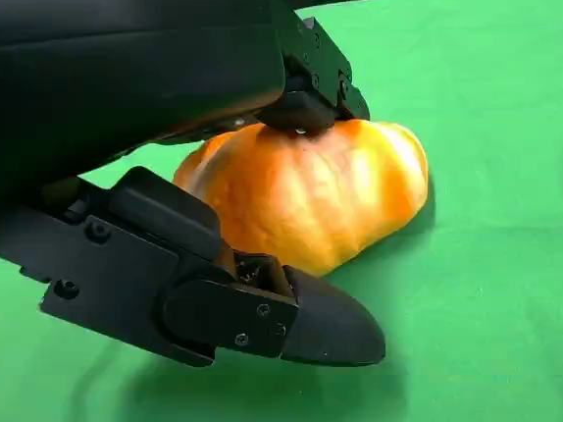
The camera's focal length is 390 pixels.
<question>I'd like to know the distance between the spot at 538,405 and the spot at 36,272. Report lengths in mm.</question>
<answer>Approximately 126 mm.</answer>
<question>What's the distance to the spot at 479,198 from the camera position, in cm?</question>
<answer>It's about 16.1 cm away.</answer>
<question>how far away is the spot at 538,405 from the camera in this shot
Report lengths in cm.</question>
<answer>The spot at 538,405 sits about 10.2 cm away.</answer>
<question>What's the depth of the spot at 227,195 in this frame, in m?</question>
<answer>That's 0.133 m.</answer>
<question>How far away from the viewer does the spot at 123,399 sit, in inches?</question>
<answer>That's 5.5 in.</answer>
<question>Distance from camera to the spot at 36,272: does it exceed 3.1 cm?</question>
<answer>yes</answer>
